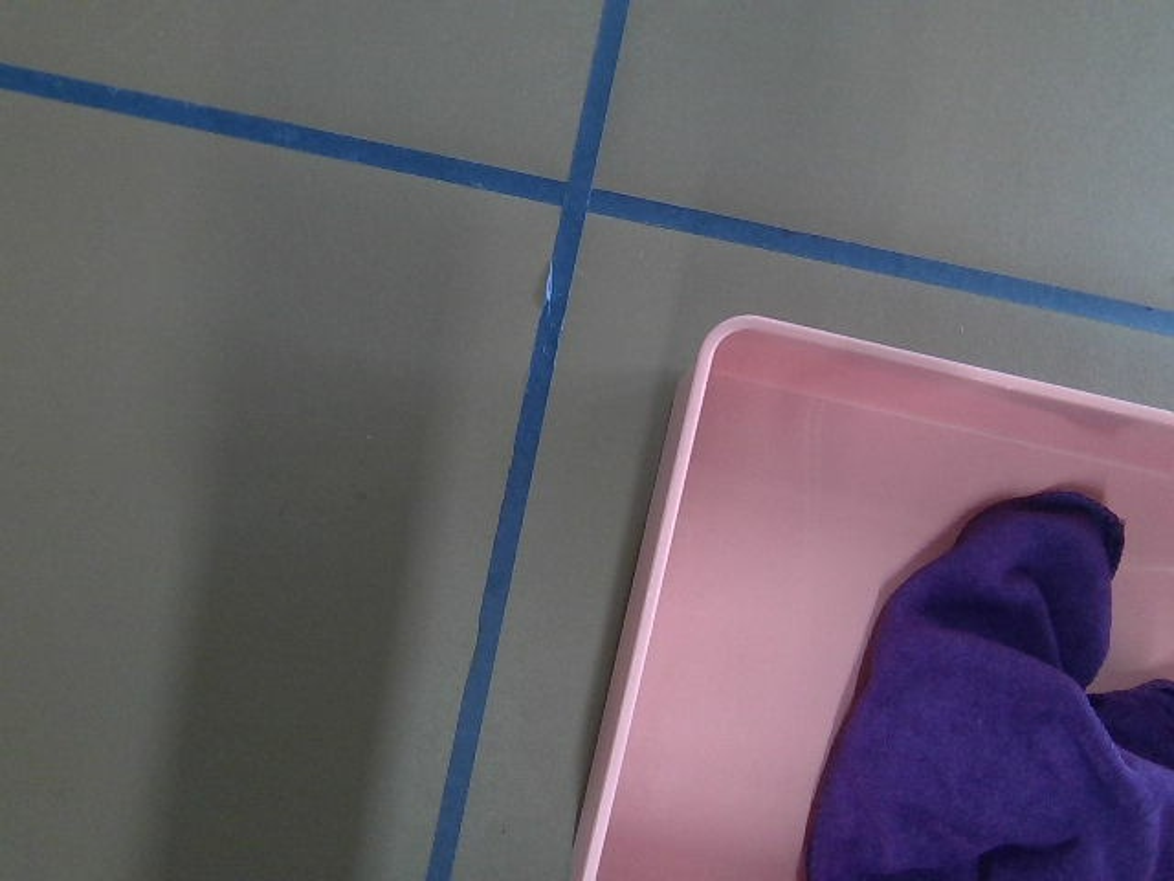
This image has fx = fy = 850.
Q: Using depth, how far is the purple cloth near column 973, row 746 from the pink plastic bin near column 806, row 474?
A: 4.7 inches
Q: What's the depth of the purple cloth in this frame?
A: 12.6 inches
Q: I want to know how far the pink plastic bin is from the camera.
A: 13.8 inches
